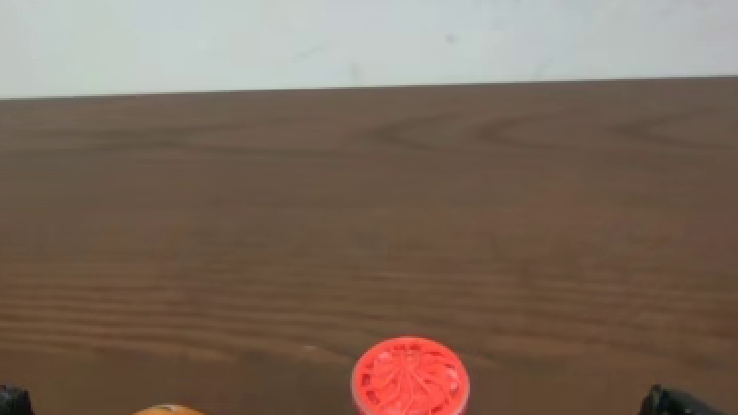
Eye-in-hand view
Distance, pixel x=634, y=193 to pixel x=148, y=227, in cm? 33.1 centimeters
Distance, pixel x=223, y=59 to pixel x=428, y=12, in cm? 19.4 centimeters
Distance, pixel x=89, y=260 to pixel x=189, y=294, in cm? 8.2 centimeters
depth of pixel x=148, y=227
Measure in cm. 43.2 centimeters
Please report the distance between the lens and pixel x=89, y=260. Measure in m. 0.402 meters
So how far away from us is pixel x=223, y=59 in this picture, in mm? 592 millimeters
